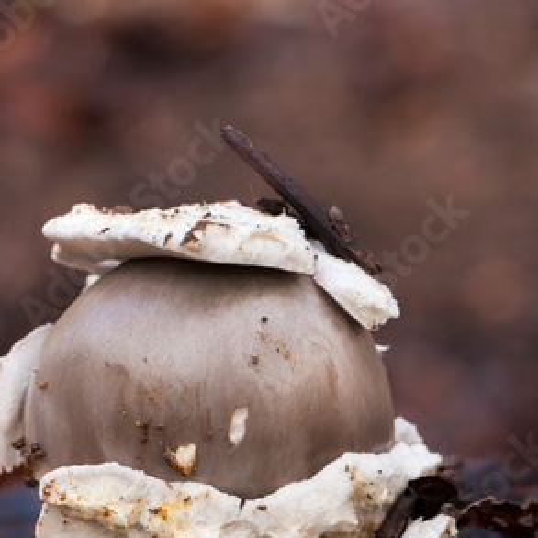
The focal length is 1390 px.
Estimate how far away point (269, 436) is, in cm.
18.5
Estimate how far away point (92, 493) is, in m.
0.188
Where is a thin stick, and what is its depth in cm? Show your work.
Pixel: (303, 204)
Opposite edges: (223, 127), (375, 274)
Size in the image = √((375 - 223)² + (274 - 127)²) = 211 px
Real size ≈ 3.1 cm
Depth = focal length · real size / size in the image = 1390 · 3.1 / 211 = 20.4 cm
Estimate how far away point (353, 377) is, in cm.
19.2
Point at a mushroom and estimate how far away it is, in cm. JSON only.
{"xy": [206, 434], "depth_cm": 18.5}
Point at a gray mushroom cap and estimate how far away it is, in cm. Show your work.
Pixel: (208, 377)
Opposite edges: (39, 373), (388, 384)
Size in the image = √((388 - 39)² + (384 - 373)²) = 349 px
Real size ≈ 4.7 cm
Depth = focal length · real size / size in the image = 1390 · 4.7 / 349 = 18.7 cm
